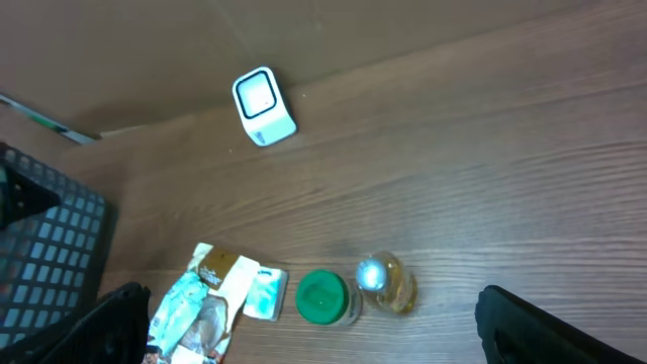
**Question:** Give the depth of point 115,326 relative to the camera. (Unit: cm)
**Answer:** 7.9

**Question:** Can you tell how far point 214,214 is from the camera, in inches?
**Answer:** 25.2

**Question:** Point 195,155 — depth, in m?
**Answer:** 0.737

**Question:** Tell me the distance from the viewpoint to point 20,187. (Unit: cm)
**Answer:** 37.7

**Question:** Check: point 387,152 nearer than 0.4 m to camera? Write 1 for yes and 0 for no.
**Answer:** 0

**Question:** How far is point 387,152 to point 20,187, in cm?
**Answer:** 49.7

